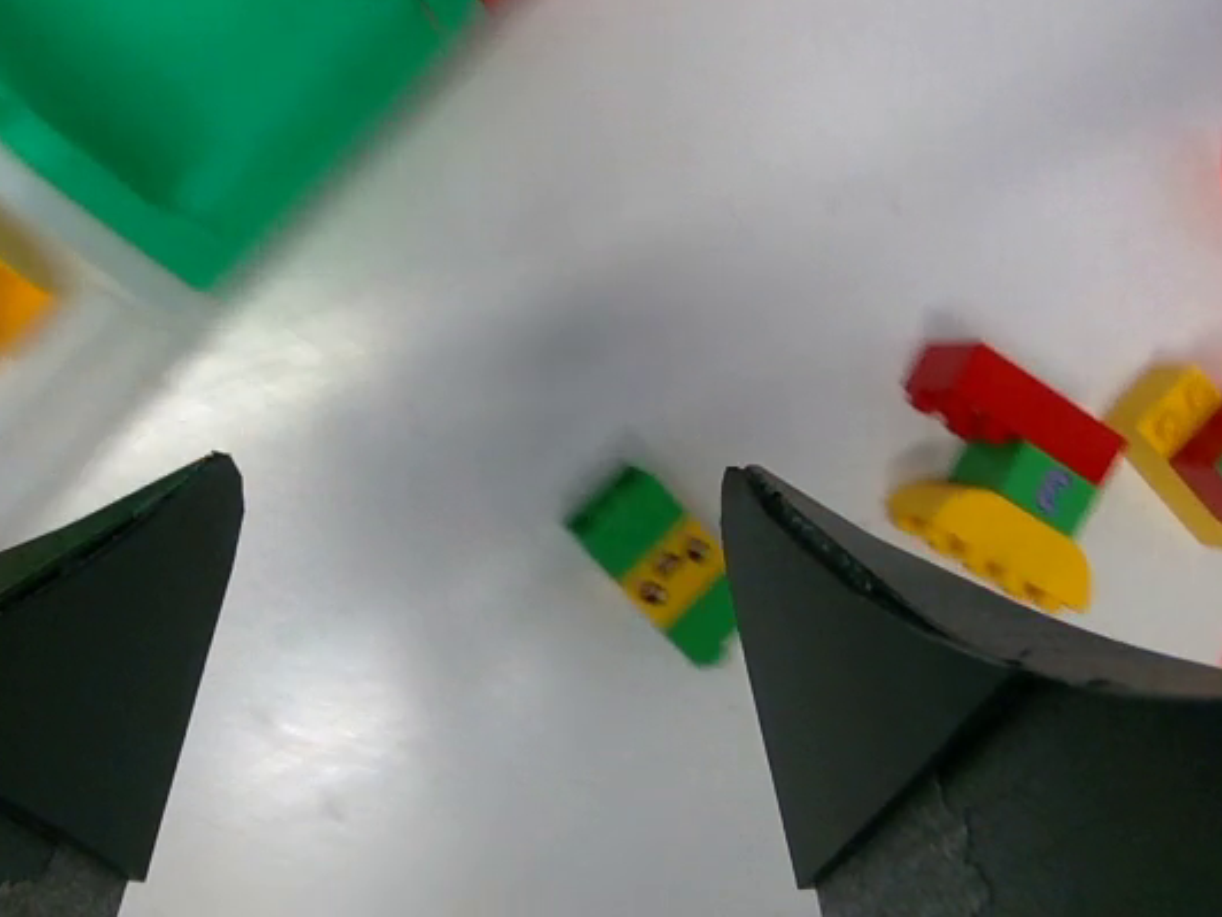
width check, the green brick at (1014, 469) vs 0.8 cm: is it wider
Yes.

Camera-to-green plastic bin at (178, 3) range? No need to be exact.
About 27 cm.

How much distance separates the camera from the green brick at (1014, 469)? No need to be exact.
About 28 cm.

